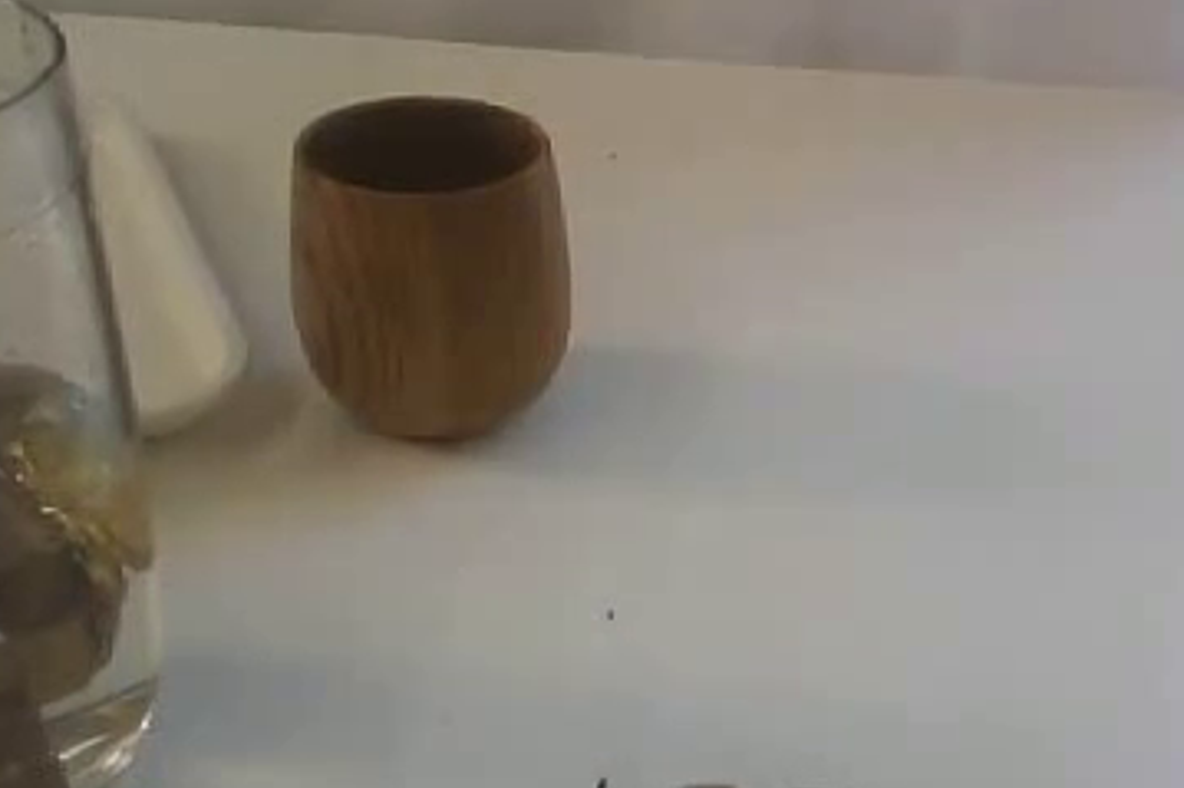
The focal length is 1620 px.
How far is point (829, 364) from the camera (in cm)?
51.2
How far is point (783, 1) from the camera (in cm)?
71.3
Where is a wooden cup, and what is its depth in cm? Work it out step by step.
Position in the image: (430, 265)
Opposite edges: (430, 97), (430, 440)
Apparent span = 440 - 97 = 343 px
Actual span ≈ 9.6 cm
Distance from the camera = focal length × actual span / apparent span = 1620 × 9.6 / 343 = 45.3 cm
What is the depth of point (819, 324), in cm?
53.2
